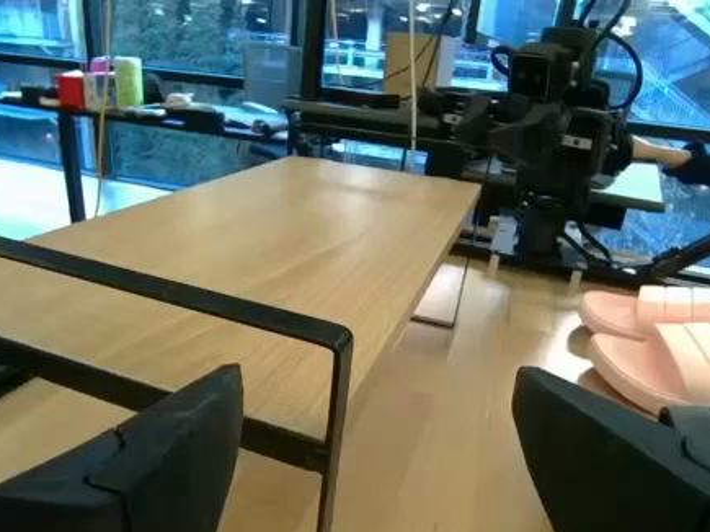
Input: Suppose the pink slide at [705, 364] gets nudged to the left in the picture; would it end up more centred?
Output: yes
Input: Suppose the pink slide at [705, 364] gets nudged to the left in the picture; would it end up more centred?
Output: yes
